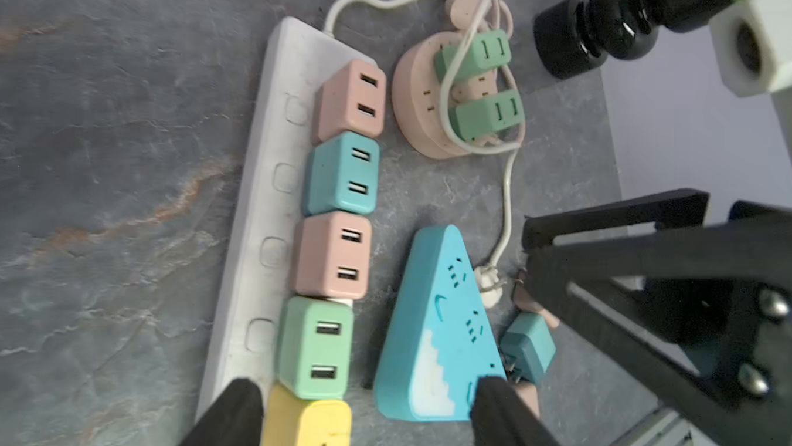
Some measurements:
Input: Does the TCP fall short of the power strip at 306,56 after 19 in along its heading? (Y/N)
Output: N
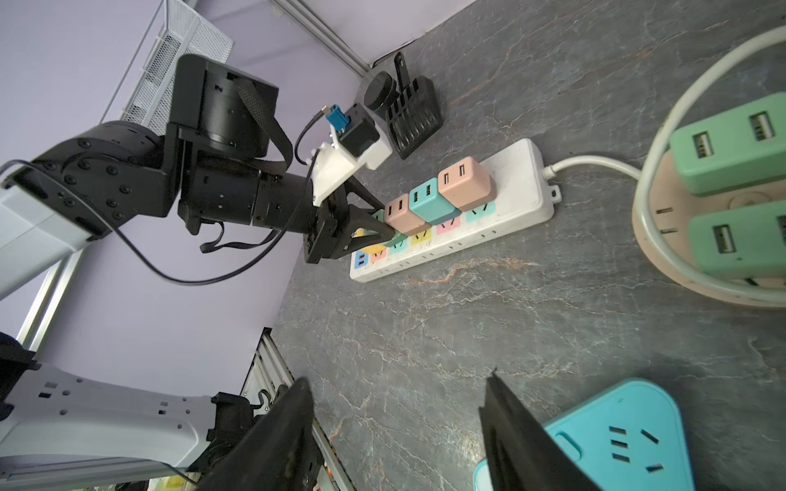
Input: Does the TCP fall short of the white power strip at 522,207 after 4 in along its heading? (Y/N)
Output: Y
